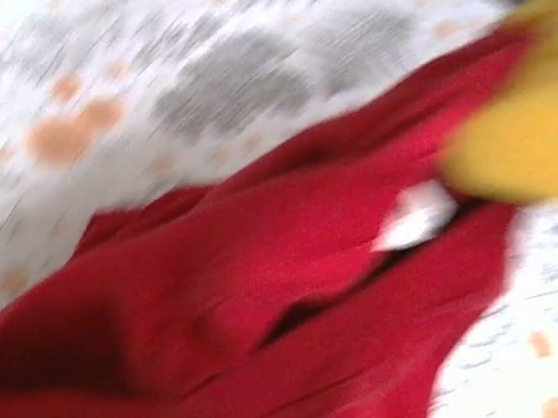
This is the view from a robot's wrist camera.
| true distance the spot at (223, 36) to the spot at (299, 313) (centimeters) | 43.0 |
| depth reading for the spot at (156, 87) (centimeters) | 47.6 |
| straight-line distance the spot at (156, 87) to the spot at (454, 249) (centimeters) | 38.1 |
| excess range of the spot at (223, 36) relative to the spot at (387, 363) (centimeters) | 38.5 |
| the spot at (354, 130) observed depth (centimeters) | 13.7 |
